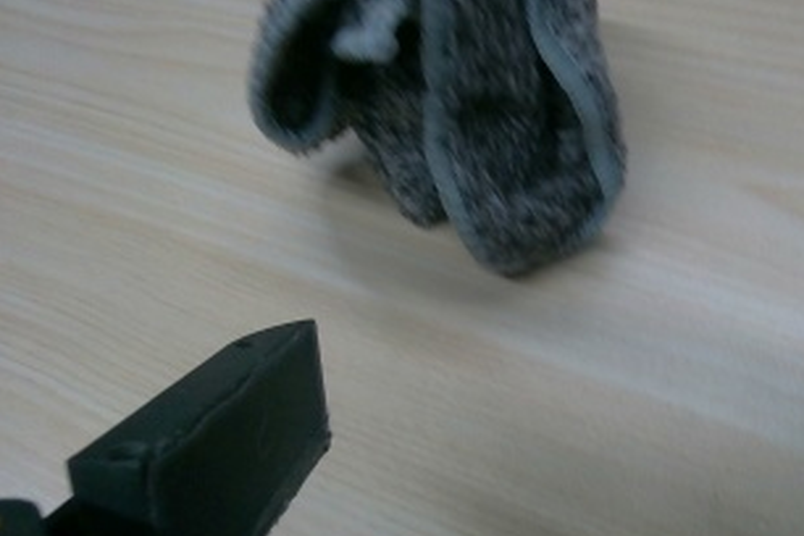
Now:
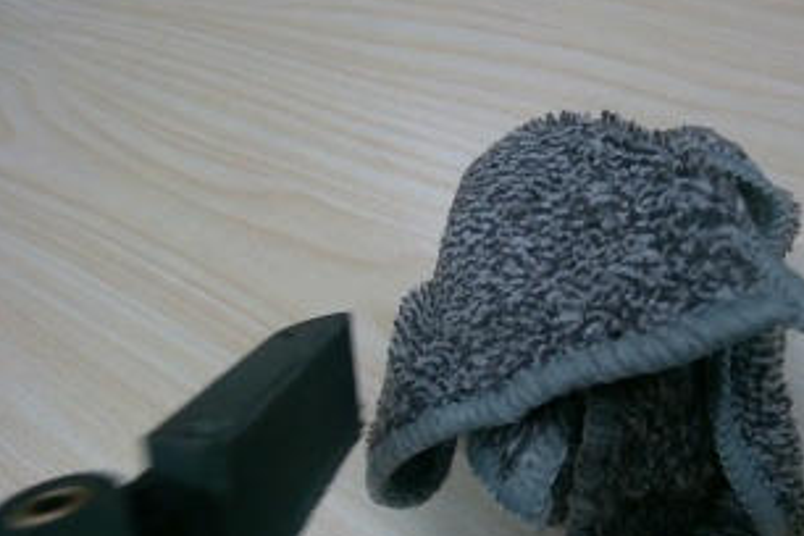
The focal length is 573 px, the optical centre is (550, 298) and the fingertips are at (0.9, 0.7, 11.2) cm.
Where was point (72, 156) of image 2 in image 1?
out of view
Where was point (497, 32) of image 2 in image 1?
out of view
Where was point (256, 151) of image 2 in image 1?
[143, 1]
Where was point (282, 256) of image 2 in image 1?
[175, 75]
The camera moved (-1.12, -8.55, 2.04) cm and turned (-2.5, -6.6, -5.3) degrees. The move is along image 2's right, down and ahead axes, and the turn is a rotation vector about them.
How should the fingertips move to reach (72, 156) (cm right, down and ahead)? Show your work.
Same point in image 1: out of view, so can't triangulate
Depth ≈ 23.1 cm
Right of the camera ≈ -19.5 cm
Down from the camera ≈ -5.8 cm
Offset = (right, down, depth) - fingertips = (-19.5, -5.8, 23.1) - (0.9, 0.7, 11.2) = (-20.4, -6.5, 11.9) cm
Between the fingers? no
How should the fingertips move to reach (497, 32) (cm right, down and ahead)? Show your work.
Same point in image 1: out of view, so can't triangulate
Depth ≈ 22.9 cm
Right of the camera = (x - centre x) * depth / focal length = (497 - 550) * 22.9 / 573 = -2.1 cm
Down from the camera = (y - centre y) * depth / focal length = (32 - 298) * 22.9 / 573 = -10.6 cm
Offset = (right, down, depth) - fingertips = (-2.1, -10.6, 22.9) - (0.9, 0.7, 11.2) = (-3.0, -11.3, 11.7) cm
Between the fingers? no
